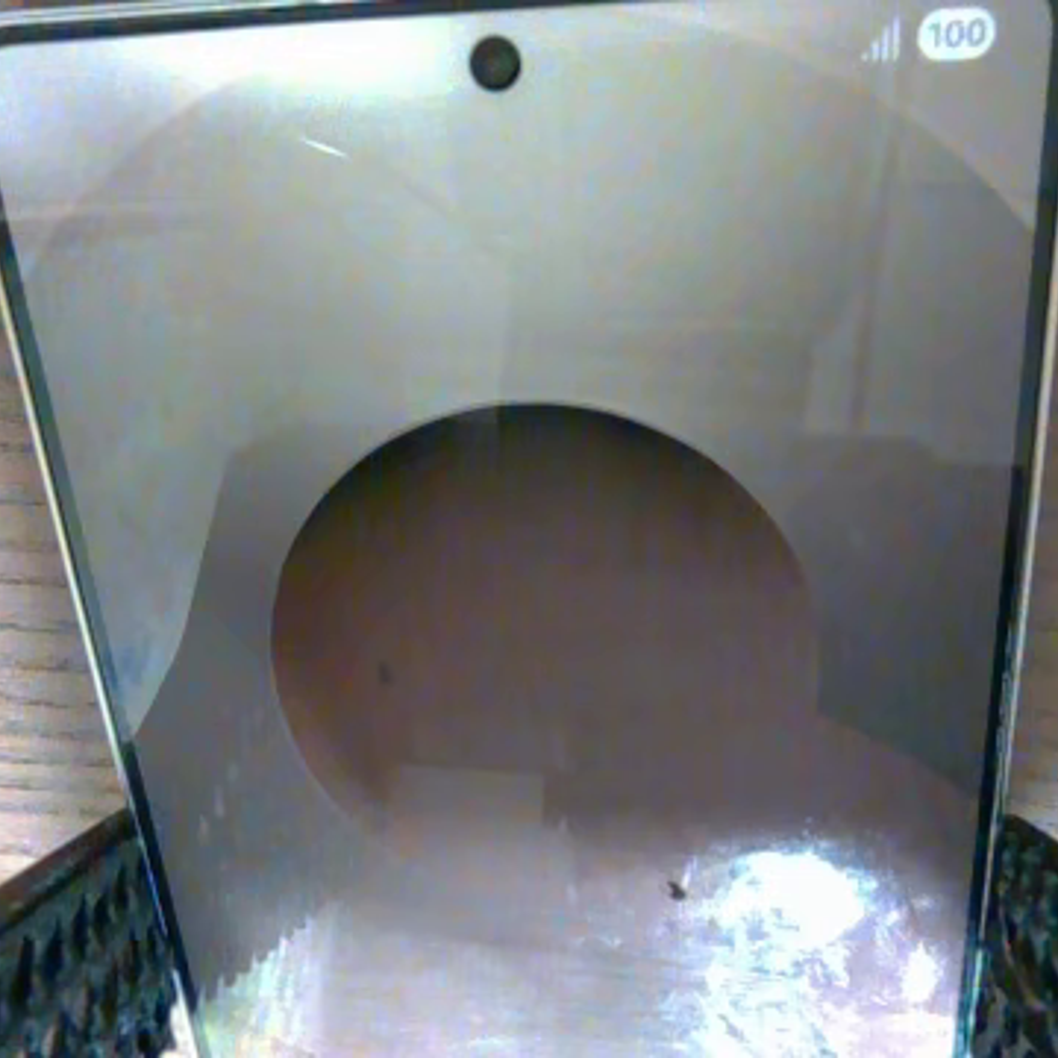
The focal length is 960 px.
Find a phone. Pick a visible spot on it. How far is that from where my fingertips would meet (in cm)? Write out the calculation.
Where the fingertips would meet: pixel (585, 868), depth ≈ 9.5 cm
Phone: pixel (533, 298), depth ≈ 7.2 cm
Ahead = object depth − fingertip depth = 7.2 − 9.5 = -2.3 cm
Right of the fingertips ≈ -0.4 cm
Down from the fingertips ≈ -5.1 cm
Straight-line distance = √(ahead² + right² + down²) = √((-2.3)² + (-0.4)² + (-5.1)²) = 5.6 cm
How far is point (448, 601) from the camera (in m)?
0.083
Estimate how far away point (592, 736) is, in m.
0.086
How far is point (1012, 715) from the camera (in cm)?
9.0
